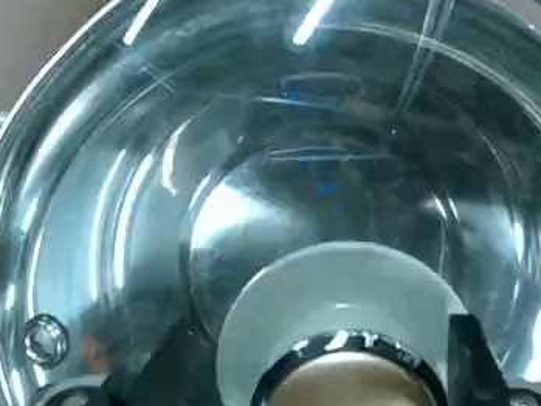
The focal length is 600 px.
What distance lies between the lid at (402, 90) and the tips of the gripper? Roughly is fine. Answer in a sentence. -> From the end effector fingertips to the lid at (402, 90) it is 0.09 m.
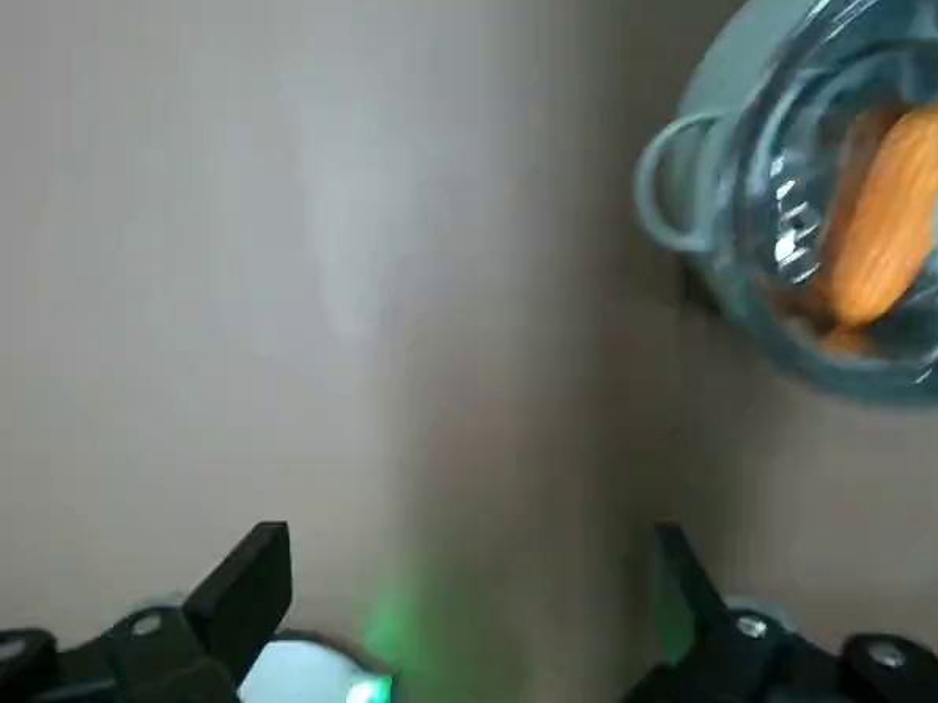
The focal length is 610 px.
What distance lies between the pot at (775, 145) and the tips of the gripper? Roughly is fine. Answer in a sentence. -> From the end effector fingertips to the pot it is 0.25 m.
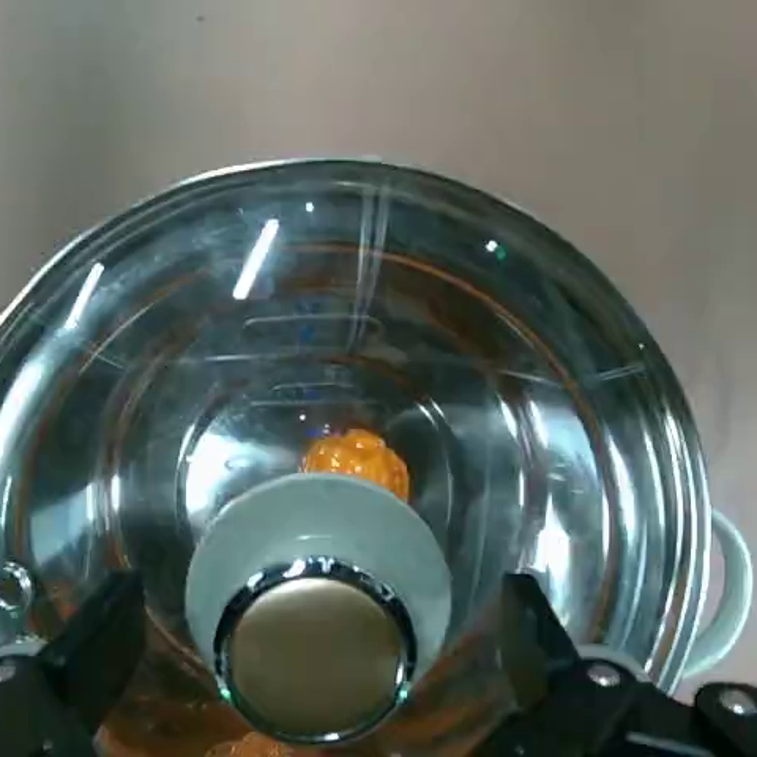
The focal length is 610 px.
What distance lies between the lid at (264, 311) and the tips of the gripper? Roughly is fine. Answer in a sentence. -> From the end effector fingertips to the lid at (264, 311) it is 0.10 m.
